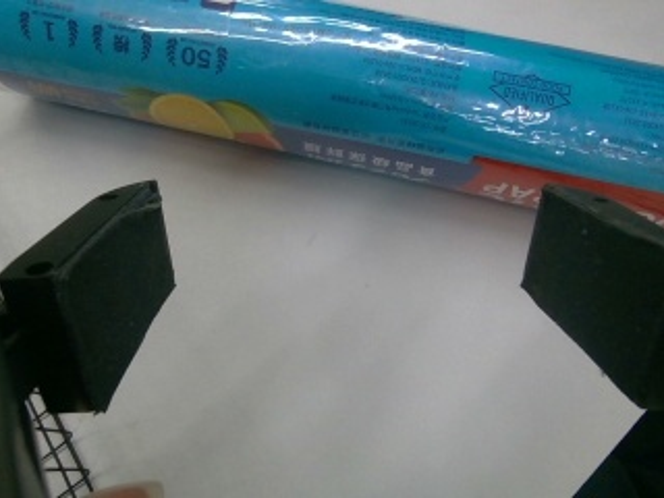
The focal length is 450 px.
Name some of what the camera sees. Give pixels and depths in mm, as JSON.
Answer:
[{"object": "roll", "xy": [382, 94], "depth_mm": 156}]

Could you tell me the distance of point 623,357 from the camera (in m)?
0.077

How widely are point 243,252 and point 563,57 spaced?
0.444 feet

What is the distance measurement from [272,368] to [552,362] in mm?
104

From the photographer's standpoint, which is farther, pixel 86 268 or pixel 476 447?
pixel 476 447

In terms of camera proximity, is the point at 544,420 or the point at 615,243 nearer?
the point at 615,243

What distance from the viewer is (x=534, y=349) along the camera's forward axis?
0.171 m

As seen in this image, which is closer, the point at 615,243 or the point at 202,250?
the point at 615,243

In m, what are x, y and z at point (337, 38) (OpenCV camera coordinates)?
(0.002, -0.073, 0.156)

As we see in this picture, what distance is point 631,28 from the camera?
261 millimetres

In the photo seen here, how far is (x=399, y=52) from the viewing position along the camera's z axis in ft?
0.508

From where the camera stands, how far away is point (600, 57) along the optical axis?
6.34 inches

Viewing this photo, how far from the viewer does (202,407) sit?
0.494ft

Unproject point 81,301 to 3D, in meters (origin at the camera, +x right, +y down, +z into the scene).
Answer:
(-0.040, 0.008, 0.070)

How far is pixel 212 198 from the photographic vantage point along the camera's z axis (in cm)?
18.6

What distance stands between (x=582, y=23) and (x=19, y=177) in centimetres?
30.0

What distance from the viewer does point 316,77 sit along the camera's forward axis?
0.157 m

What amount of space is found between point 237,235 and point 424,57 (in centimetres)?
9.5
